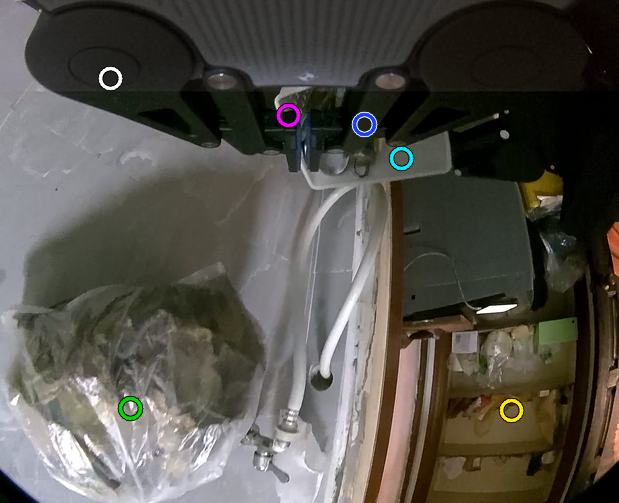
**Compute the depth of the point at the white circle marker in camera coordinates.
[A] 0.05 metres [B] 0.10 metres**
A

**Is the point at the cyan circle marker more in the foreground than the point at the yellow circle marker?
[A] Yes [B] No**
A

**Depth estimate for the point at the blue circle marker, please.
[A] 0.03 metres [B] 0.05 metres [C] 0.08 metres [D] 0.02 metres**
C

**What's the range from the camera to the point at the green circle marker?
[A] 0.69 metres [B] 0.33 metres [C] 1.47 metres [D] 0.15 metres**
D

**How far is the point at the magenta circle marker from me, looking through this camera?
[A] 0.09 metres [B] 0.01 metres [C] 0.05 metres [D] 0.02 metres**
A

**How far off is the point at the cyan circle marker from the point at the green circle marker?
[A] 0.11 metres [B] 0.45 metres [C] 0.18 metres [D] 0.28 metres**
D

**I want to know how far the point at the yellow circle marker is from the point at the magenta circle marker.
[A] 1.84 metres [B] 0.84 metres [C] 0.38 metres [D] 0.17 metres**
A

